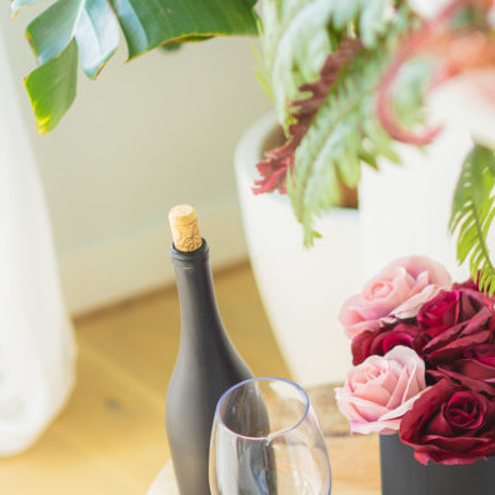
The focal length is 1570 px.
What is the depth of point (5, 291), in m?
2.103
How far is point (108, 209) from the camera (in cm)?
246.6
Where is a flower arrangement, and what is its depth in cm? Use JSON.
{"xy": [479, 363], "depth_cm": 121.6}
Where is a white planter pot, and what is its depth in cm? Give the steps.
Pixel: (299, 269)
Opposite edges: (253, 125), (335, 381)
Size in the image = √((335 - 253)² + (381 - 125)²) = 269 px
Physical size ≈ 33.9 cm
Distance from the camera = focal length × physical size / size in the image = 1570 × 33.9 / 269 = 197.9 cm
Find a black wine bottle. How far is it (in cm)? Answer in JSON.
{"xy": [198, 380], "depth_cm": 131.2}
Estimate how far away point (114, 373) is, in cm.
240.0
